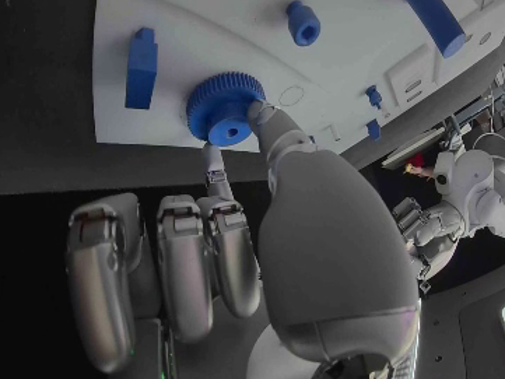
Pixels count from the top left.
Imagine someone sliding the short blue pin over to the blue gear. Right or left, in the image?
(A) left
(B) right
A

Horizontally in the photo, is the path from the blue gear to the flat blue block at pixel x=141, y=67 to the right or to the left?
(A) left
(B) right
A

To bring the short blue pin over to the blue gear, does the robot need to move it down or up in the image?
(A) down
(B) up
A

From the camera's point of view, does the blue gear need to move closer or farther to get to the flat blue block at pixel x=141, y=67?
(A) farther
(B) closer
B

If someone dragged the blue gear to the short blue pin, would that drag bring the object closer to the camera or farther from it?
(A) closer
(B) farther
A

